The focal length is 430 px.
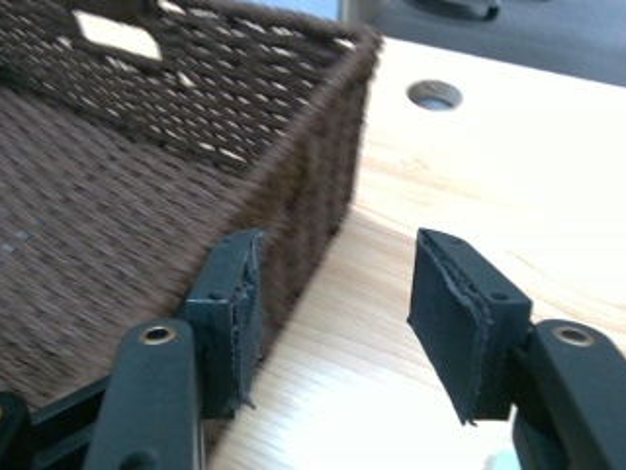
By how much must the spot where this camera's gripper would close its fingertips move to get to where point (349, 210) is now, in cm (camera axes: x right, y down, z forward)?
(1.9, -2.3, 18.2)

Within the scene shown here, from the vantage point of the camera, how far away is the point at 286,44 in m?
0.23

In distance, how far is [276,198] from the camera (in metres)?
0.17

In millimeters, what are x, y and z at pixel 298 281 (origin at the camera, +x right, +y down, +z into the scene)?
(-8, 26, 241)

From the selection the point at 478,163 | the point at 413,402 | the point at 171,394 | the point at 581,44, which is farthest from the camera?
the point at 581,44

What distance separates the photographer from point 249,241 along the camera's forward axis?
95 mm

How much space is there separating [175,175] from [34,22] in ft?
0.53

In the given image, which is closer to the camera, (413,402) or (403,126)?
(413,402)

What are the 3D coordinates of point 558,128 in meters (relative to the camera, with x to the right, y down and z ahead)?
(0.205, -0.089, 0.359)

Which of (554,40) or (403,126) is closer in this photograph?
(403,126)

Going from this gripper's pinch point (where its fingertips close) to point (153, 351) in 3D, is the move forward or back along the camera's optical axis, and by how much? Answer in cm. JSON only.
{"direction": "back", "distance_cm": 5.1}

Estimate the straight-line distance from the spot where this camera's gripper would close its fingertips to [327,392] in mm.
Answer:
131

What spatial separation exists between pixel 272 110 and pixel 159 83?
93mm

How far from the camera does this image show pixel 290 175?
0.18 metres

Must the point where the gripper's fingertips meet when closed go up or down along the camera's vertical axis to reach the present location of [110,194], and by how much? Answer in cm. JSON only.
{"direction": "up", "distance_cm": 3.5}

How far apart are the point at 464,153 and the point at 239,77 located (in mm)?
185

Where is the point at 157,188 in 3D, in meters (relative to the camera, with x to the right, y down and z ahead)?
(-0.112, -0.033, 0.301)

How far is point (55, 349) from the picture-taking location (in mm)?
227

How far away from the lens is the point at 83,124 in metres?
0.34

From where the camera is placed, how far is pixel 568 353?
2.48 inches

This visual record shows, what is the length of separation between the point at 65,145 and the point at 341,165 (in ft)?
0.76

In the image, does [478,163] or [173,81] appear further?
[478,163]

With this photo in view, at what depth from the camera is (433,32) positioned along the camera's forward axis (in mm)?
1683

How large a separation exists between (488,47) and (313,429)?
5.682 feet

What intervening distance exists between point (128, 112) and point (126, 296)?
0.16m

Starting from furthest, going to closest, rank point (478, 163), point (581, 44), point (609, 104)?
1. point (581, 44)
2. point (609, 104)
3. point (478, 163)

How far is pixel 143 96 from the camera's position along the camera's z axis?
30.9 cm
